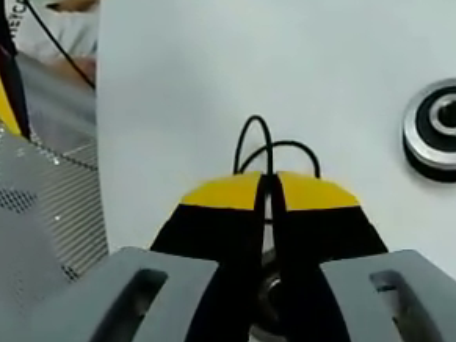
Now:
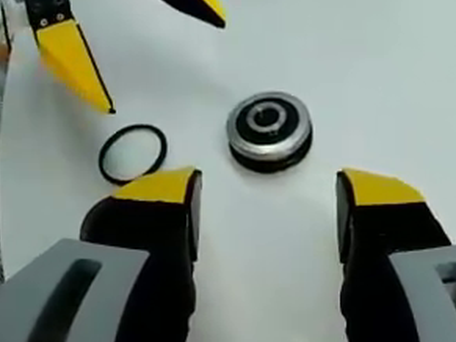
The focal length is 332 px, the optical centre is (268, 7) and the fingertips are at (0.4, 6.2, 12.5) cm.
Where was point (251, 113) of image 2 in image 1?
[434, 108]
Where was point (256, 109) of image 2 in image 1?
[439, 103]
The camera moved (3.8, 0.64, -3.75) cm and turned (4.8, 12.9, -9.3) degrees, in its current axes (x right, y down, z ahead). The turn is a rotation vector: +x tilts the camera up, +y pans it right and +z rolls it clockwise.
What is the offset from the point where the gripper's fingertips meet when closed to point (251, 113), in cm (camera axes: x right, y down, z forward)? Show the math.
In image 1: (434, 108)
Lens distortion: too large to triangulate
Estimated depth ≈ 16.1 cm
Right of the camera ≈ -0.9 cm
Down from the camera ≈ 5.3 cm
Offset = (right, down, depth) - fingertips = (-0.9, 5.3, 16.1) - (0.4, 6.2, 12.5) = (-1.3, -0.9, 3.6) cm
If I closed now, would that point be between the fingertips? no
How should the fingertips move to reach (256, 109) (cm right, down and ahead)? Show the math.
In image 1: (439, 103)
Lens distortion: too large to triangulate
Estimated depth ≈ 16.3 cm
Right of the camera = (x - centre x) × depth / focal length = (256 - 268) × 16.3 / 332 = -0.6 cm
Down from the camera = (y - centre y) × depth / focal length = (109 - 7) × 16.3 / 332 = 5.0 cm
Offset = (right, down, depth) - fingertips = (-0.6, 5.0, 16.3) - (0.4, 6.2, 12.5) = (-1.0, -1.2, 3.8) cm
If I closed now, would that point be between the fingertips? no
